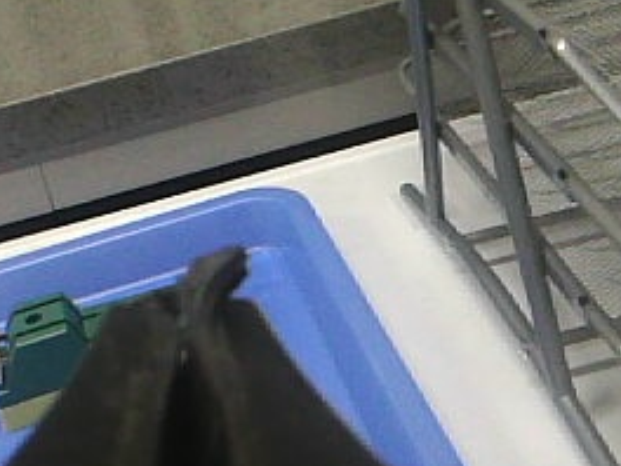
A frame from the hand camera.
How much distance separates the camera from pixel (x=226, y=20)?
[1] 305.2 cm
[2] 611.6 cm
[3] 152.3 cm
[4] 76.0 cm
Answer: 4
How far back from the lens is pixel (x=497, y=337)?
[1] 30.6 cm
[2] 58.3 cm
[3] 16.1 cm
[4] 110.9 cm
Answer: 2
Could you estimate how far pixel (x=372, y=52) is from the camera?
[1] 145.0 cm
[2] 20.0 cm
[3] 74.9 cm
[4] 38.7 cm
Answer: 3
In terms of distance to the camera, which is greater: pixel (x=24, y=238) or pixel (x=76, y=318)?
[1] pixel (x=24, y=238)
[2] pixel (x=76, y=318)
Answer: 1
Where along the depth axis is pixel (x=330, y=20), counting from the camera?
[1] 122.3 cm
[2] 73.1 cm
[3] 204.6 cm
[4] 342.5 cm
Answer: 2
Looking at this photo, what's the depth of pixel (x=297, y=215)?
[1] 65.7 cm
[2] 40.1 cm
Answer: 1
How far is pixel (x=497, y=337) to pixel (x=372, y=52)?
[1] 42.8 cm
[2] 24.0 cm
[3] 7.6 cm
[4] 13.5 cm
Answer: 2
